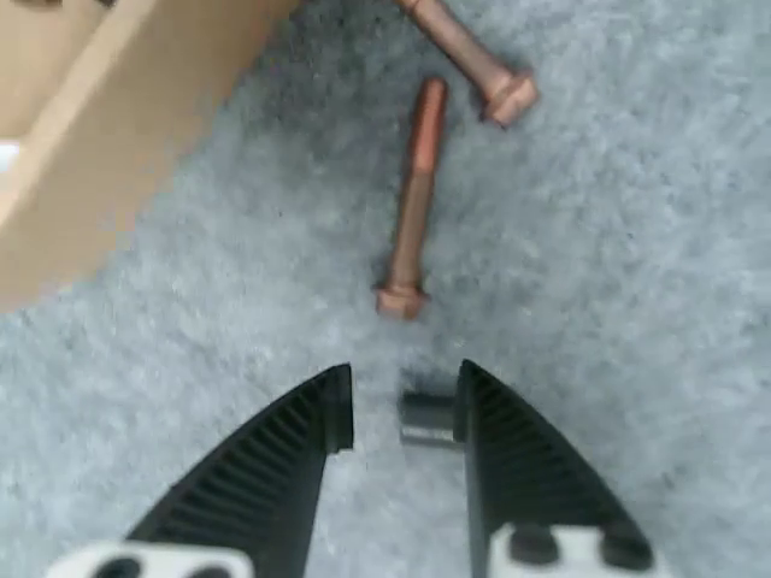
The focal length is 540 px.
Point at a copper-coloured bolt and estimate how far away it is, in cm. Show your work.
Position in the image: (412, 199)
Opposite edges: (398, 317), (425, 78)
Size in the image = sqrt((425 - 398)^2 + (317 - 78)^2) = 241 px
Physical size: about 7.6 cm
Distance = focal length * physical size / size in the image = 540 * 7.6 / 241 = 17.0 cm
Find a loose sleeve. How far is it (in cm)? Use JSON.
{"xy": [424, 419], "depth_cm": 18.5}
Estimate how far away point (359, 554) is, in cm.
21.7
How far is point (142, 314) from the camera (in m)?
0.203
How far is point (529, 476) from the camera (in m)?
0.093
